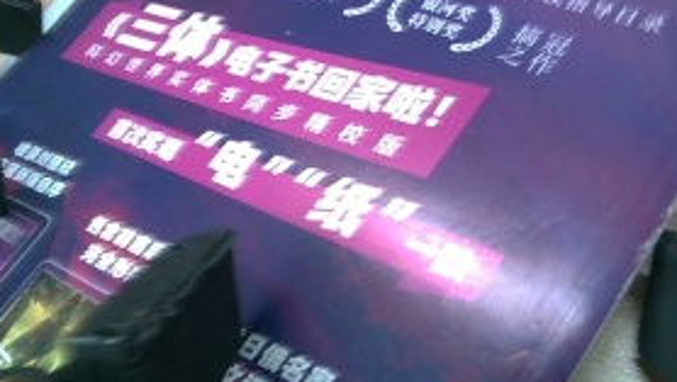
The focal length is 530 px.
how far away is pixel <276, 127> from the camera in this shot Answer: Pixel <276, 127> is at a depth of 125 millimeters.
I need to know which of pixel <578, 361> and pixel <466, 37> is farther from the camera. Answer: Between pixel <578, 361> and pixel <466, 37>, the one lying at greater depth is pixel <466, 37>.
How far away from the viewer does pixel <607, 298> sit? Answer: The depth of pixel <607, 298> is 82 millimeters.
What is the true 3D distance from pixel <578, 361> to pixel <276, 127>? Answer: The distance from pixel <578, 361> to pixel <276, 127> is 81 millimeters.
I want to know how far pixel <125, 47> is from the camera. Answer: From the lens, pixel <125, 47> is about 163 millimeters away.
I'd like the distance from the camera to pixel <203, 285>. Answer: The image puts pixel <203, 285> at a depth of 76 millimeters.
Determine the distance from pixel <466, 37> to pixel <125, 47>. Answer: A straight line from pixel <466, 37> to pixel <125, 47> would be 101 millimeters long.
